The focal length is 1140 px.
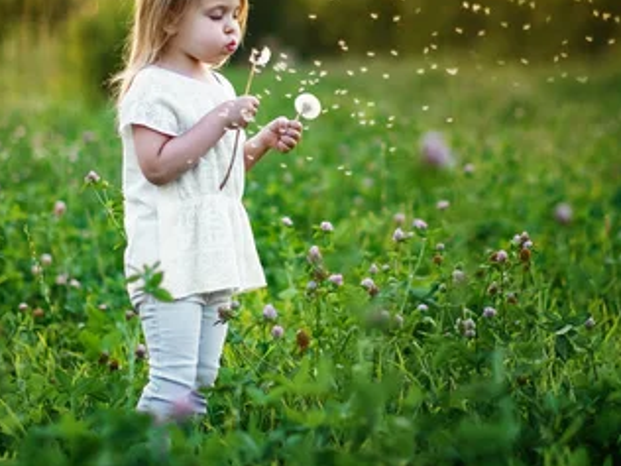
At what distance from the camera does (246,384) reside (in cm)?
290

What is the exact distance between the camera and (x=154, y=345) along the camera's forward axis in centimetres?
288

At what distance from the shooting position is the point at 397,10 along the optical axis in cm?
2471

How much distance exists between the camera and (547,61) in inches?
645

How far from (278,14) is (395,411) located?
31.9m

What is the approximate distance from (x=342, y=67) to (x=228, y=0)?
18174 mm

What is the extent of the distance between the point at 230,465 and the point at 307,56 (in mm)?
31080

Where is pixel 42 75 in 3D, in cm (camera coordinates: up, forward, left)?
(203, 1470, 345)

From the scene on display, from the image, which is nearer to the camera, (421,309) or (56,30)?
(421,309)

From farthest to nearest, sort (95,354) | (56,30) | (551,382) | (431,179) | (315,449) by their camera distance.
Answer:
(56,30) > (431,179) > (95,354) > (551,382) > (315,449)

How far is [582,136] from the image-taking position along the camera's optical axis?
28.0 feet

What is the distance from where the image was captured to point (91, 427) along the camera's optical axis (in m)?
2.68

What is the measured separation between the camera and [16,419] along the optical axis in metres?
2.67

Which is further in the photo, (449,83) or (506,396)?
(449,83)

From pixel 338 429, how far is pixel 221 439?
26cm

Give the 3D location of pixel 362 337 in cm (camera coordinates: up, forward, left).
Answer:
(-26, 287, -13)

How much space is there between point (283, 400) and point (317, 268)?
1.26 ft

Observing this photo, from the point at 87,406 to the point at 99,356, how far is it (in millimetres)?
357

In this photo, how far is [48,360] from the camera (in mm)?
3355

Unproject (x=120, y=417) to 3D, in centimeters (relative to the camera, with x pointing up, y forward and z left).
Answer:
(-34, 212, 35)

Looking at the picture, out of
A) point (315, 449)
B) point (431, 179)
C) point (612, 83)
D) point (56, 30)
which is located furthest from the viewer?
point (56, 30)

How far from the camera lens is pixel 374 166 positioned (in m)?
6.17

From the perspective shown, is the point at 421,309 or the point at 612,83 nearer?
the point at 421,309
